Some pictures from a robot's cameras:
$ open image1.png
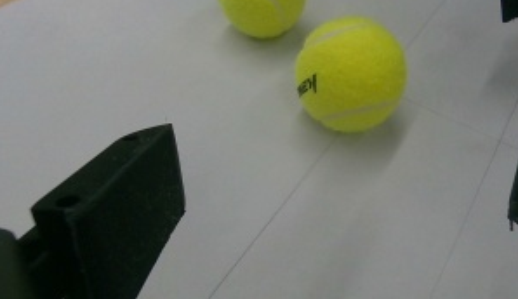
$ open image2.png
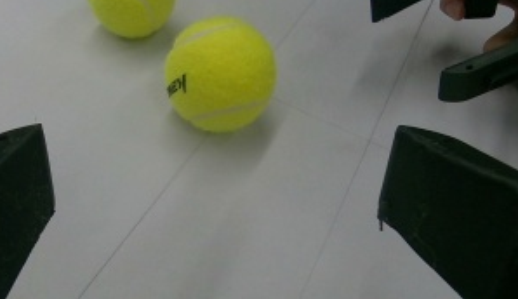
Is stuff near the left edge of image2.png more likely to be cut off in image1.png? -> no
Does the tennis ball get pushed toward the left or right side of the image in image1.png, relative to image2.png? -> right
